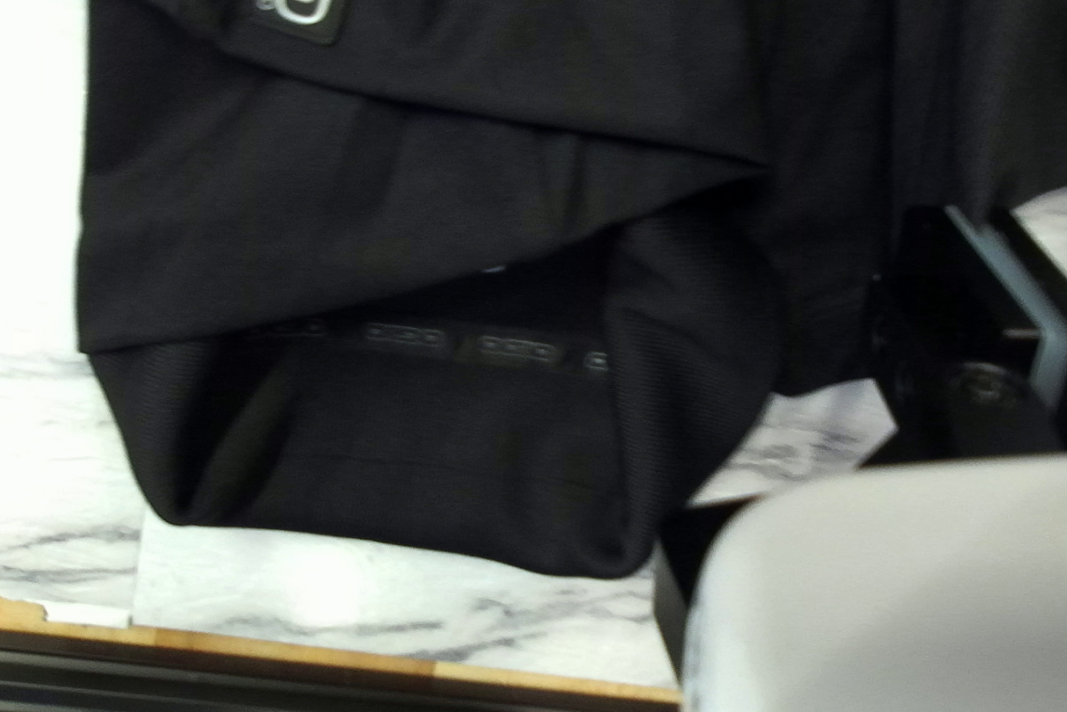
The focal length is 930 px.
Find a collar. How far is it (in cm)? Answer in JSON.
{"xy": [410, 437], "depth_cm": 26.0}
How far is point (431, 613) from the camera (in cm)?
29.0
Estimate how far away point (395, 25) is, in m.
0.202
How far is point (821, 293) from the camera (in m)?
0.267
